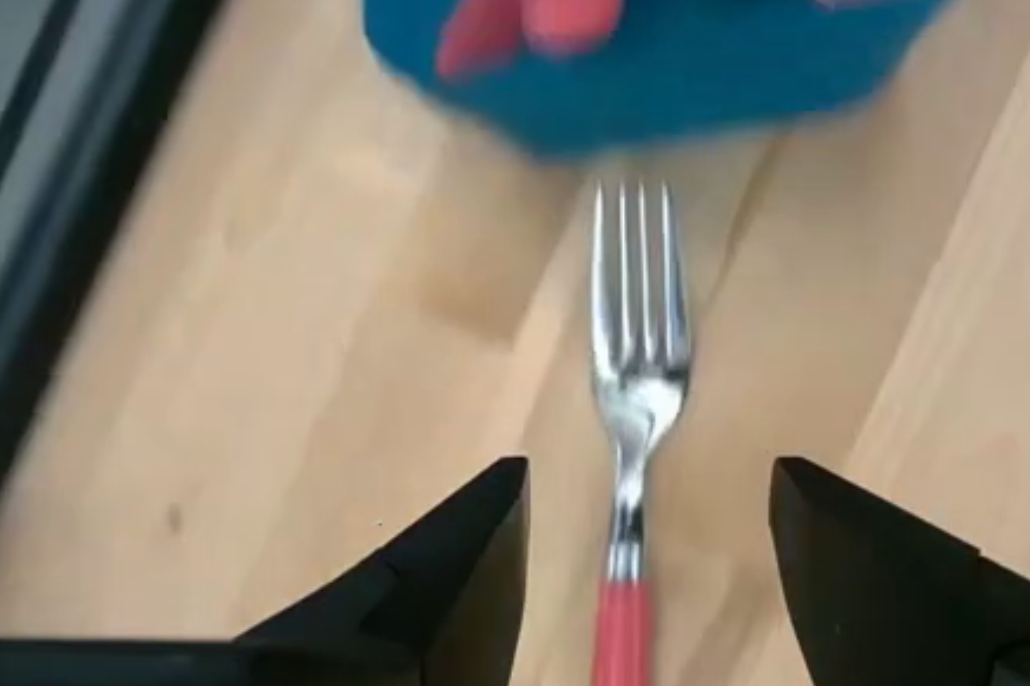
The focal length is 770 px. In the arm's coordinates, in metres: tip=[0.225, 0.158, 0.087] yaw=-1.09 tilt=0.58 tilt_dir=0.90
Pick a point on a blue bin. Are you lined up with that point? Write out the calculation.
Blue bin: at (724, 55)
Going straight down, the gripper lands at: (712, 489)
Gap right in the image ~ 0.011 m
Gap up in the image ~ 0.083 m
Image right, in the arm's axes = (cos(yaw), sin(yaw)) = (cos(-1.09), sin(-1.09)) = (0.462, -0.887)
Image up, in the arm's axes = (-sin(yaw), cos(yaw)) = (0.887, 0.462)
Move = gap right * image right + gap up * image up = 0.011 * (0.462, -0.887) + 0.083 * (0.887, 0.462) = (0.079, 0.029) m
Target = tip + move = (0.225, 0.158) + (0.079, 0.029) = (0.304, 0.187) m
Distance to move = sqrt(0.079**2 + 0.029**2) = 0.084 m
Lined up (within 0.02 m)? 0.084 >= 0.02, so no
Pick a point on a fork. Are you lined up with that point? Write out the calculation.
Fork: at (642, 326)
Going straight down, the gripper lands at: (712, 489)
Gap right in the image ~ -0.018 m
Gap up in the image ~ 0.044 m
Image right, in the arm's axes = (cos(yaw), sin(yaw)) = (cos(-1.09), sin(-1.09)) = (0.462, -0.887)
Image up, in the arm's axes = (-sin(yaw), cos(yaw)) = (0.887, 0.462)
Move = gap right * image right + gap up * image up = -0.018 * (0.462, -0.887) + 0.044 * (0.887, 0.462) = (0.031, 0.036) m
Target = tip + move = (0.225, 0.158) + (0.031, 0.036) = (0.256, 0.194) m
Distance to move = sqrt(0.031**2 + 0.036**2) = 0.048 m
Lined up (within 0.02 m)? 0.048 >= 0.02, so no
